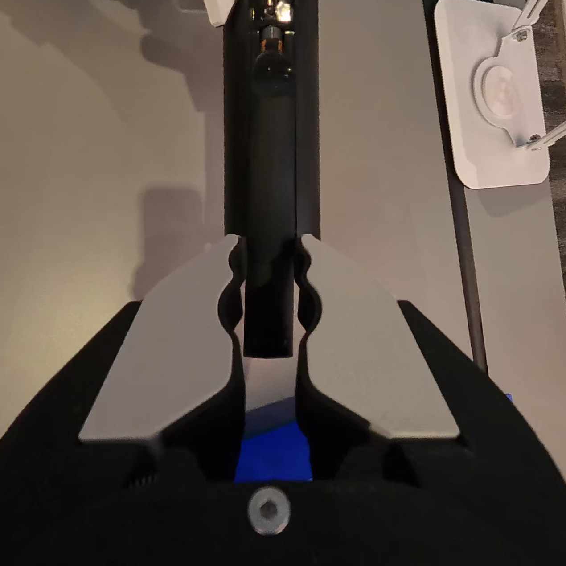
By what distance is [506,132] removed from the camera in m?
0.438

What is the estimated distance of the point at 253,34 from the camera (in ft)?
0.473

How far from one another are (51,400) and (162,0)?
342 millimetres

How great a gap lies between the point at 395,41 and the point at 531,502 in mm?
444

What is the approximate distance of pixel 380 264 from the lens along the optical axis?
0.375m

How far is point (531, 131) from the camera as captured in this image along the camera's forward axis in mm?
452

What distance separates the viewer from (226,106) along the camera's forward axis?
0.493ft

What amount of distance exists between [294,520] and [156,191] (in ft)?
0.919

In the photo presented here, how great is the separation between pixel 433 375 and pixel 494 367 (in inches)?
16.95

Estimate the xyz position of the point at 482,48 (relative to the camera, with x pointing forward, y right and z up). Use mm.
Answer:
(422, 241, 286)

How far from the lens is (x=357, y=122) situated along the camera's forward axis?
360 mm

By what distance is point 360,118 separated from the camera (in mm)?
362

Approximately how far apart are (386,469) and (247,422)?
275mm

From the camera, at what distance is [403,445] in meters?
0.065

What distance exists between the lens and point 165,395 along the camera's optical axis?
7.2cm

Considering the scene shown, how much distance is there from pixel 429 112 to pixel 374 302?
0.387 m

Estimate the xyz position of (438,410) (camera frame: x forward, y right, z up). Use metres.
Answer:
(0.070, 0.029, -0.024)

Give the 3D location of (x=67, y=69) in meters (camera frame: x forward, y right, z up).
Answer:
(0.259, -0.165, 0.164)
